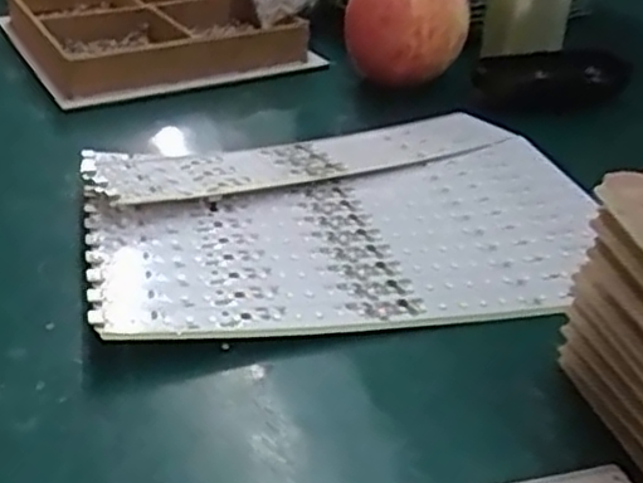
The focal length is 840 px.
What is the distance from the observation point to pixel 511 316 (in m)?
0.40

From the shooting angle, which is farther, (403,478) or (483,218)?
(483,218)

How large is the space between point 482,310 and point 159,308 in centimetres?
15.2

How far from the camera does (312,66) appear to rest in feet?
2.25

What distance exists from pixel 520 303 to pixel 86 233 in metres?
0.22

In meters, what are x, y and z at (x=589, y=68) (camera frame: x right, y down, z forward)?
(0.191, -0.123, 0.631)

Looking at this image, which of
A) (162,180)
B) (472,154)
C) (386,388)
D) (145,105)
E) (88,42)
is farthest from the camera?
(88,42)

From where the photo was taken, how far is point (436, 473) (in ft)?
1.02

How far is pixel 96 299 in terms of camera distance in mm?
366

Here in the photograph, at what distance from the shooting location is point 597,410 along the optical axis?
34.2cm

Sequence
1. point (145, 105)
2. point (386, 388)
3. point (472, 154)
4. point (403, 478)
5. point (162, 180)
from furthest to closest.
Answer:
point (145, 105)
point (472, 154)
point (162, 180)
point (386, 388)
point (403, 478)

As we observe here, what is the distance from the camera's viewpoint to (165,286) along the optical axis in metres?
0.39

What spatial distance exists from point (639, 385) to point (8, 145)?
0.43 m

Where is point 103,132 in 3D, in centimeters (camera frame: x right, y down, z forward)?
(-15.5, -7.7, 59.0)

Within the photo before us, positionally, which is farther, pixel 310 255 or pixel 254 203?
pixel 254 203

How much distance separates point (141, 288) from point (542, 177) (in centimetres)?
26.5

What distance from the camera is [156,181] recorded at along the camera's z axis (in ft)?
1.51

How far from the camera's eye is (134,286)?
1.268 ft

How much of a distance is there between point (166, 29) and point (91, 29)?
67mm

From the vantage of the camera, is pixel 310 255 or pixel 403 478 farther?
pixel 310 255

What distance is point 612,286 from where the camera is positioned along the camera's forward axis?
30.7cm

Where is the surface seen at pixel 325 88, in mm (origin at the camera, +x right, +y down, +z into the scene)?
(2, -120, 673)

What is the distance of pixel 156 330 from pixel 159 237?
8.1cm
